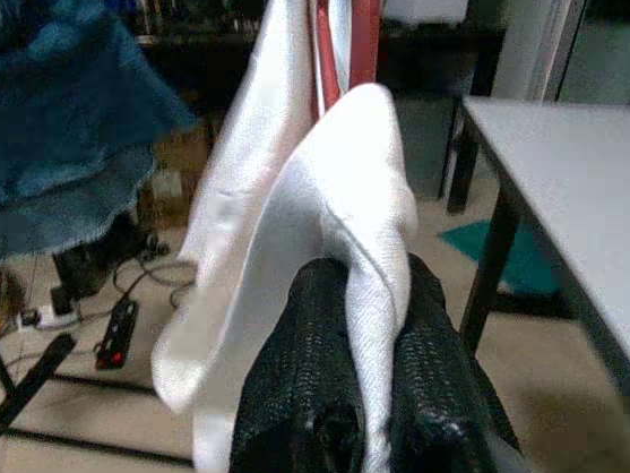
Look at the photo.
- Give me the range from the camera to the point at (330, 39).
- roughly 0.140 m
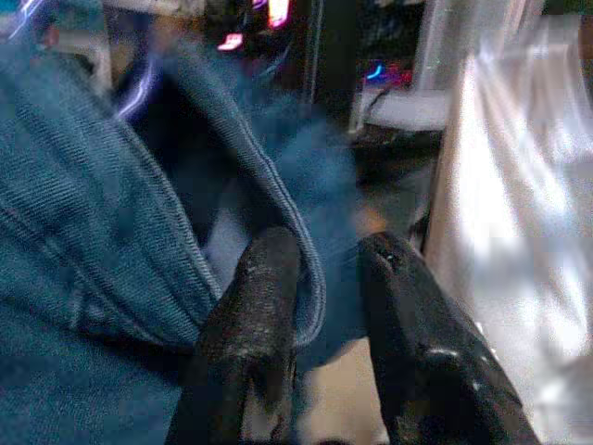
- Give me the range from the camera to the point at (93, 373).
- roughly 0.096 m
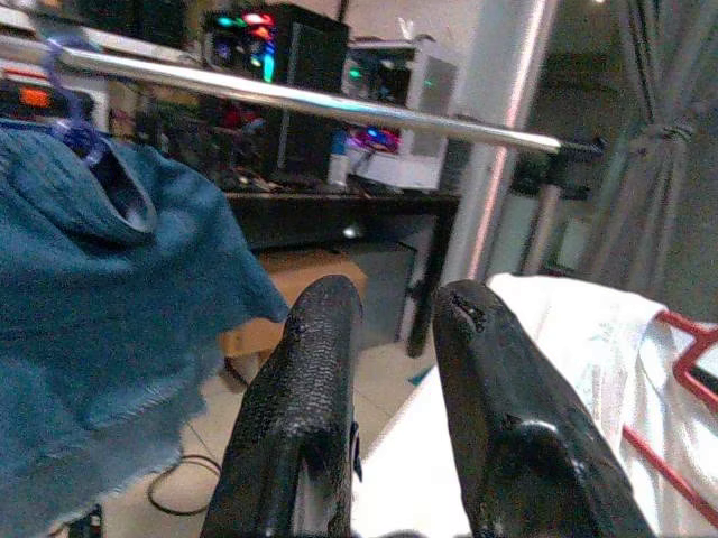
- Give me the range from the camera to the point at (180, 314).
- roughly 0.534 m
